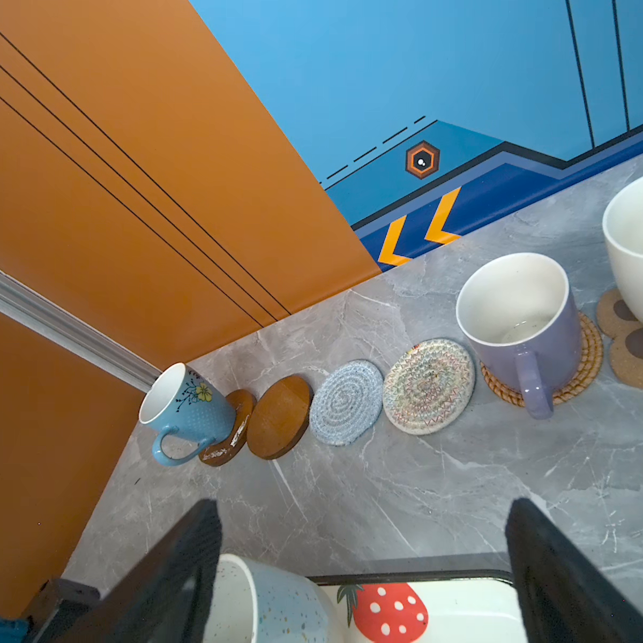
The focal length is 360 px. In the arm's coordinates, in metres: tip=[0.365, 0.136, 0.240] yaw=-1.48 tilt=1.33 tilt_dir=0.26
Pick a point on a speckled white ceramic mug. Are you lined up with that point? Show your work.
Speckled white ceramic mug: pixel (271, 606)
Where the gripper would land, going straight down: (561, 631)
Error right in the picture ≈ -0.134 m
Error up in the picture ≈ 0.008 m
Picture right, in the arm's axes = (cos(yaw), sin(yaw)) = (cos(-1.48), sin(-1.48)) = (0.091, -0.996)
Picture up, in the arm's axes = (-sin(yaw), cos(yaw)) = (0.996, 0.091)
Move = error right × picture right + error up × picture up = -0.134 × (0.091, -0.996) + 0.008 × (0.996, 0.091) = (-0.004, 0.134) m
Target = tip + move = (0.365, 0.136) + (-0.004, 0.134) = (0.361, 0.270) m
Length of the move = √((-0.004)² + 0.134²) = 0.134 m
Lined up (within 0.02 m)? 0.134 ≥ 0.02, so no
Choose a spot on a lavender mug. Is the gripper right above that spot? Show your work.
Lavender mug: pixel (517, 318)
Where the gripper would land, going straight down: (561, 631)
Error right in the picture ≈ 0.046 m (measured in the arm's xy plane; from this camera angle, the point appears left of the landing spot)
Error up in the picture ≈ 0.209 m
Picture right, in the arm's axes = (cos(yaw), sin(yaw)) = (cos(-1.48), sin(-1.48)) = (0.091, -0.996)
Picture up, in the arm's axes = (-sin(yaw), cos(yaw)) = (0.996, 0.091)
Move = error right × picture right + error up × picture up = 0.046 × (0.091, -0.996) + 0.209 × (0.996, 0.091) = (0.212, -0.027) m
Target = tip + move = (0.365, 0.136) + (0.212, -0.027) = (0.577, 0.109) m
Length of the move = √(0.212² + (-0.027)²) = 0.214 m
Lined up (within 0.02 m)? 0.214 ≥ 0.02, so no
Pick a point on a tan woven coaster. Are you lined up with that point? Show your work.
Tan woven coaster: pixel (589, 367)
Where the gripper would land, going straight down: (561, 631)
Error right in the picture ≈ 0.083 m
Error up in the picture ≈ 0.156 m
Picture right, in the arm's axes = (cos(yaw), sin(yaw)) = (cos(-1.48), sin(-1.48)) = (0.091, -0.996)
Picture up, in the arm's axes = (-sin(yaw), cos(yaw)) = (0.996, 0.091)
Move = error right × picture right + error up × picture up = 0.083 × (0.091, -0.996) + 0.156 × (0.996, 0.091) = (0.163, -0.068) m
Target = tip + move = (0.365, 0.136) + (0.163, -0.068) = (0.528, 0.068) m
Length of the move = √(0.163² + (-0.068)²) = 0.177 m
Lined up (within 0.02 m)? 0.177 ≥ 0.02, so no
